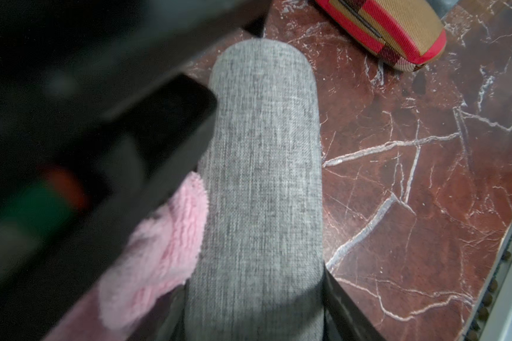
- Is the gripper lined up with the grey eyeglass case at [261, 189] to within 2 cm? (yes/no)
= No
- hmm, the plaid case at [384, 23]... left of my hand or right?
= right
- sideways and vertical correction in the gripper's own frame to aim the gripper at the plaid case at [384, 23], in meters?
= 0.102 to the right, 0.111 up
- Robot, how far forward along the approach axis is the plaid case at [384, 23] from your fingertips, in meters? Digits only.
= 0.120
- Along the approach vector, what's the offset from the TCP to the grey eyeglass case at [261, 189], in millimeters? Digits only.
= 12
